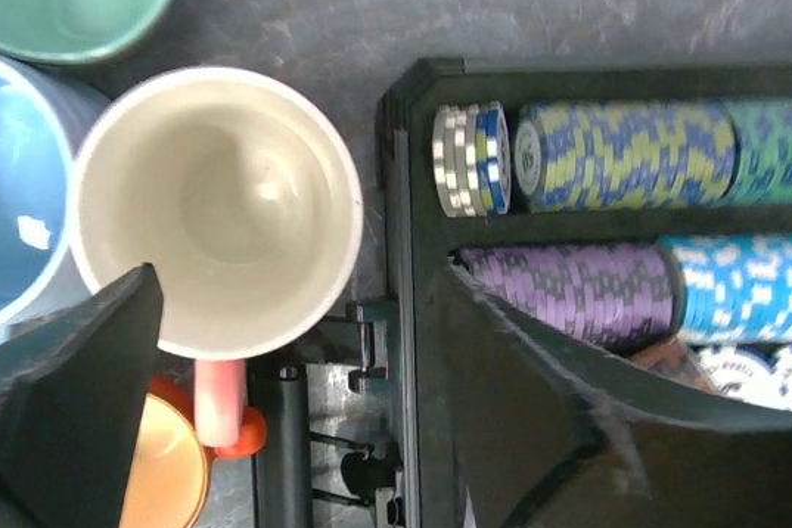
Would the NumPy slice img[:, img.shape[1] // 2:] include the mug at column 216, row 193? no
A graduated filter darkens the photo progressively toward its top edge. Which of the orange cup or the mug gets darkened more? the mug
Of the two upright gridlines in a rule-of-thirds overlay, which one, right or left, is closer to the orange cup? left
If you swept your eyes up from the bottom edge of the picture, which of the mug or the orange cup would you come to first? the orange cup
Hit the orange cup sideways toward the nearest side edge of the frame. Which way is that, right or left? left
